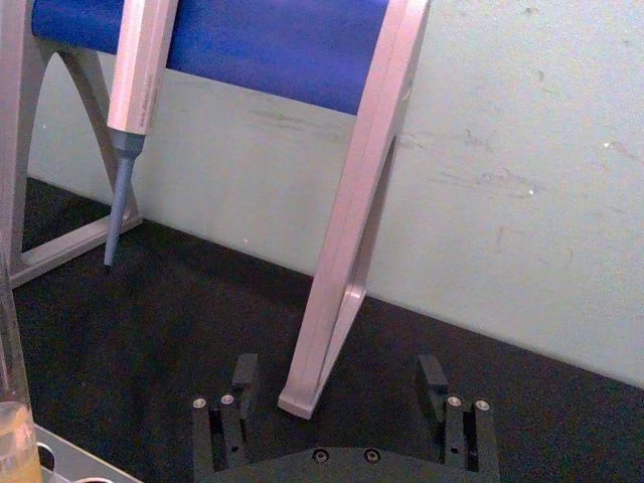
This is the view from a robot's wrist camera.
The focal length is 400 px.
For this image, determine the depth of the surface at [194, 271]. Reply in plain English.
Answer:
16.5 in from the camera.
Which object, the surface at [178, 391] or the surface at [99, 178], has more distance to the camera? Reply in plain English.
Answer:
I'd go with the surface at [99, 178].
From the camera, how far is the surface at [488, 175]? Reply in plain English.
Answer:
That's 13.7 in.
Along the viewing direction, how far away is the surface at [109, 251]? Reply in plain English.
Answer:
Looks like 11.4 in.
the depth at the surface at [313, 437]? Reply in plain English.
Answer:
11.0 in or so.
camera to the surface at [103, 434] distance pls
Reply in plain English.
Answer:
10.1 in or so.
